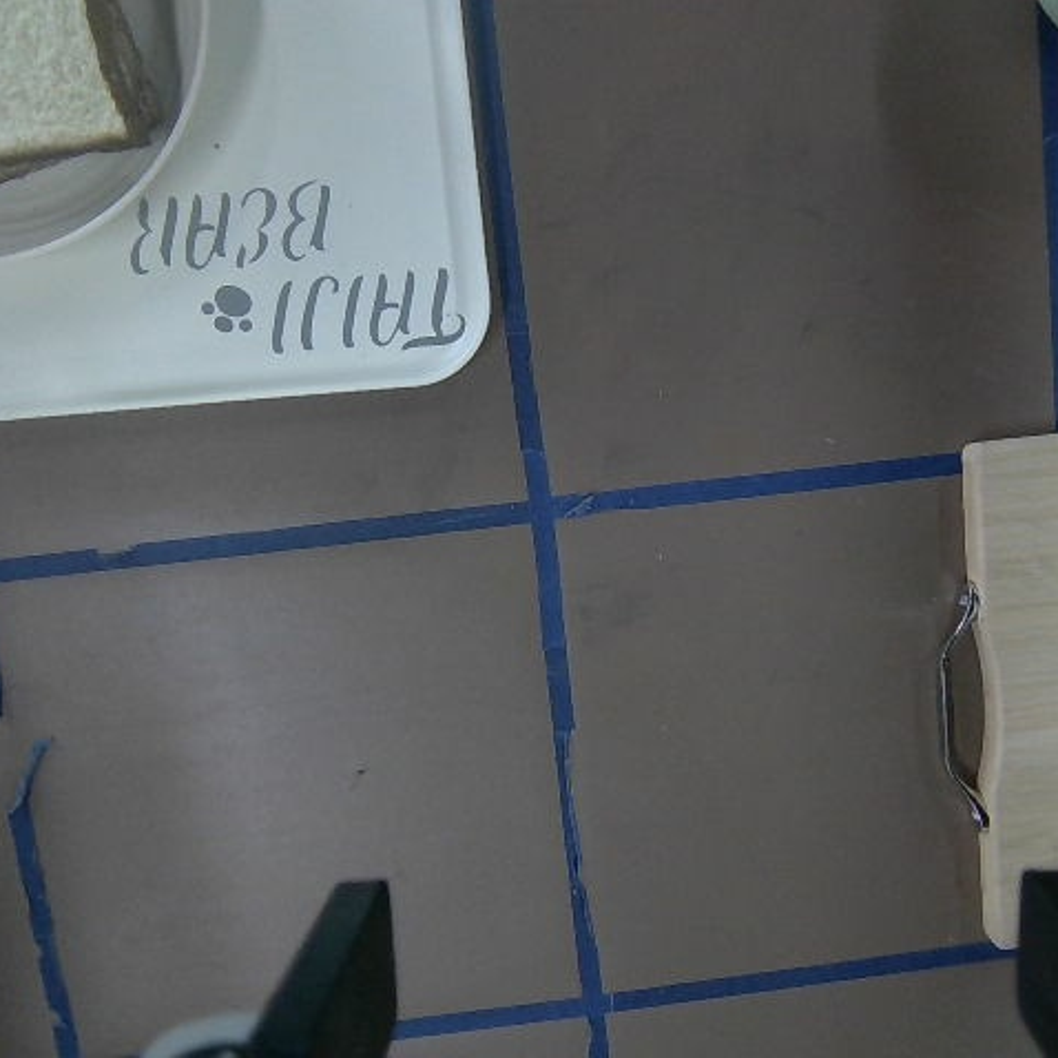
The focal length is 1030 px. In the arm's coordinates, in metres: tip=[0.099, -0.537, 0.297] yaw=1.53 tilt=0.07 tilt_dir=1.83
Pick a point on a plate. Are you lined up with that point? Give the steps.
Plate: at (21, 218)
Where the gripper would land: (608, 596)
Offset right in the picture ≈ -0.235 m
Offset up in the picture ≈ 0.165 m
Picture right, in the arm's axes = (cos(yaw), sin(yaw)) = (cos(1.53), sin(1.53)) = (0.041, 0.999)
Picture up, in the arm's axes = (-sin(yaw), cos(yaw)) = (-0.999, 0.041)
Move = offset right * picture right + offset up * picture up = -0.235 * (0.041, 0.999) + 0.165 * (-0.999, 0.041) = (-0.174, -0.228) m
New position = tip + move = (0.099, -0.537) + (-0.174, -0.228) = (-0.075, -0.765) m
Distance to move = sqrt((-0.174)^2 + (-0.228)^2) = 0.287 m
Lined up (within 0.02 m)? 0.287 >= 0.02, so no
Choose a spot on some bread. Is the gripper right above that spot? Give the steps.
Bread: at (25, 83)
Where the gripper would land: (608, 596)
Offset right in the picture ≈ -0.211 m
Offset up in the picture ≈ 0.205 m
Picture right, in the arm's axes = (cos(yaw), sin(yaw)) = (cos(1.53), sin(1.53)) = (0.041, 0.999)
Picture up, in the arm's axes = (-sin(yaw), cos(yaw)) = (-0.999, 0.041)
Move = offset right * picture right + offset up * picture up = -0.211 * (0.041, 0.999) + 0.205 * (-0.999, 0.041) = (-0.213, -0.202) m
New position = tip + move = (0.099, -0.537) + (-0.213, -0.202) = (-0.114, -0.739) m
Distance to move = sqrt((-0.213)^2 + (-0.202)^2) = 0.294 m
Lined up (within 0.02 m)? 0.294 >= 0.02, so no
